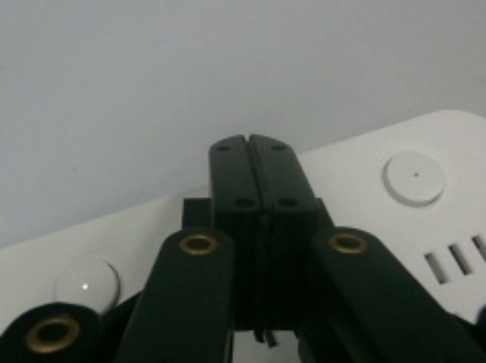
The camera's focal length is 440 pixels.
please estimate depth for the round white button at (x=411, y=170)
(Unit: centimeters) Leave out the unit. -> 11.4
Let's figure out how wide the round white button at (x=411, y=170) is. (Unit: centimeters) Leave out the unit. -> 1.4
